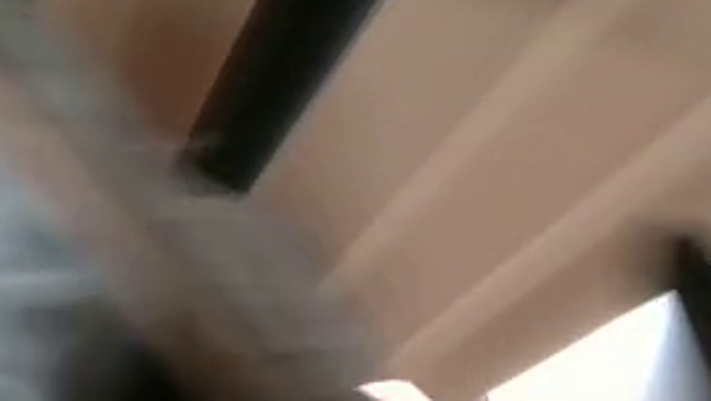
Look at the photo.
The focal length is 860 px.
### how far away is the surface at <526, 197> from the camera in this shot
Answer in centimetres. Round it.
89 cm.

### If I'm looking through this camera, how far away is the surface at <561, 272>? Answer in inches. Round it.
40 in.

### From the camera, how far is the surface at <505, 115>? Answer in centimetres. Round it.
77 cm.

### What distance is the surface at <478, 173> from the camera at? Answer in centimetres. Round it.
84 cm.

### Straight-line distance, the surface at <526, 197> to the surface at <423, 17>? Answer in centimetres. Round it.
29 cm.

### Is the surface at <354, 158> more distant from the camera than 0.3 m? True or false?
True.

